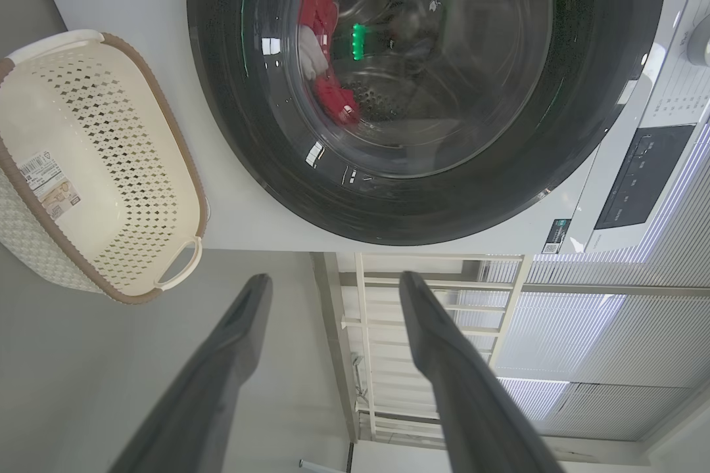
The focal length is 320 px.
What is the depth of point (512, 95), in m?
0.381
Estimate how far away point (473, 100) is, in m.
0.421
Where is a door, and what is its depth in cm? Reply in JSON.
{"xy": [570, 131], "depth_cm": 35.6}
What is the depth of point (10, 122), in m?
0.373
